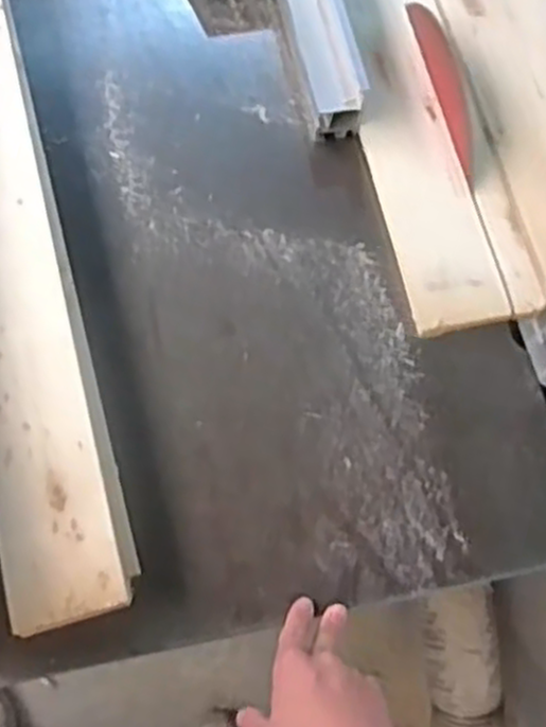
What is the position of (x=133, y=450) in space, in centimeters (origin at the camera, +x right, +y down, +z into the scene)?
(-12.1, 7.5, 72.6)

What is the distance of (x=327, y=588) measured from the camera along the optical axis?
71.1cm

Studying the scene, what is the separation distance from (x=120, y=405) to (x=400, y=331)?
267 mm

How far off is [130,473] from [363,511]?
20.1cm

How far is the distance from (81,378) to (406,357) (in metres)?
0.30

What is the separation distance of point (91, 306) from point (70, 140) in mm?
179

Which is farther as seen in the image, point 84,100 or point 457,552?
point 84,100

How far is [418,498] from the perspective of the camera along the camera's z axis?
744 mm

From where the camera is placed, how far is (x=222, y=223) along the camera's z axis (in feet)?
2.66

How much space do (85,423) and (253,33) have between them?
1.525 feet

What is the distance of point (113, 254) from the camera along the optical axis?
784mm

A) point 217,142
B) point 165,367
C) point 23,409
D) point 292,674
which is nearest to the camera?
point 292,674

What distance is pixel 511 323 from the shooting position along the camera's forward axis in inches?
31.85

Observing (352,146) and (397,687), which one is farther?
(397,687)

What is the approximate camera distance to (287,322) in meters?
0.78

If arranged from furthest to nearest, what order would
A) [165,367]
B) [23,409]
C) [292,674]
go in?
[165,367], [23,409], [292,674]

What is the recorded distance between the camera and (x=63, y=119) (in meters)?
0.81

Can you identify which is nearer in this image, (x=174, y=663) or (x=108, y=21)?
(x=108, y=21)

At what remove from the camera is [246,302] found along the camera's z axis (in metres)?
0.79

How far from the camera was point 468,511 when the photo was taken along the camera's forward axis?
0.74 meters

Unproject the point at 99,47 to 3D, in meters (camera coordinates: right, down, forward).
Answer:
(-0.182, -0.331, 0.854)

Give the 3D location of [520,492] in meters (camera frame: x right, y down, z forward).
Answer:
(0.218, 0.113, 0.761)

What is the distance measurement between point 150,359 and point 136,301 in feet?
0.19
